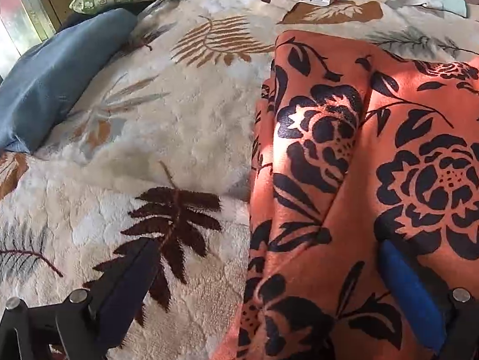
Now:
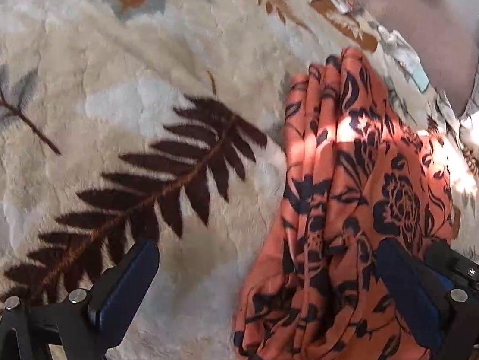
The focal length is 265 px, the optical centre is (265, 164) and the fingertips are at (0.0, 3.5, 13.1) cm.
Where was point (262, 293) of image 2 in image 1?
out of view
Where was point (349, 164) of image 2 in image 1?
[284, 189]
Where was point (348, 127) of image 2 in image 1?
[277, 137]
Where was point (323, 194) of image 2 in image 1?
[259, 246]
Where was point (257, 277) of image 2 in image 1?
out of view
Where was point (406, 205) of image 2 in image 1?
[454, 180]
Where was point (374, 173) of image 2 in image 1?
[351, 178]
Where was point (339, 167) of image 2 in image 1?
[275, 199]
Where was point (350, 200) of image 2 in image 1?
[294, 243]
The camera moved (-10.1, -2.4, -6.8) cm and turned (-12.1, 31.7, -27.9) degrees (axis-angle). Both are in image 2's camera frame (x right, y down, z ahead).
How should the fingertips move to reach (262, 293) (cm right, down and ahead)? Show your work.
Same point in image 1: out of view, so can't triangulate
Estimated depth ~ 13.6 cm
Right of the camera ~ -0.1 cm
Down from the camera ~ 7.2 cm
Offset = (right, down, depth) - fingertips = (-0.1, 7.2, 13.6) - (0.0, 3.5, 13.1) = (-0.1, 3.7, 0.5) cm
Would the fingertips close on that exact spot? no
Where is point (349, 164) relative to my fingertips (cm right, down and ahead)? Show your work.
Same point in image 1: (284, 189)
Lens distortion: small
With the camera's turn undone = (284, 189) rotated by (12.1, -31.7, 27.9) degrees = (131, 101)
Disparity in x = 131 - 349 = -218 px
Pixels from centre = 131 - 265 = -134 px
Depth = (focal length * move right - pixels from centre * move ahead) / disparity = (265 * (-10.1) - (-134) * (-6.8)) / (-218) = (-2676.5 - 911.2) / (-218) = -3587.7 / (-218) = 16.5 cm
Right of the camera ~ 5.4 cm
Down from the camera ~ 0.0 cm
Offset = (right, down, depth) - fingertips = (5.4, 0.0, 16.5) - (0.0, 3.5, 13.1) = (5.4, -3.5, 3.4) cm
Would the fingertips close on that exact spot? no
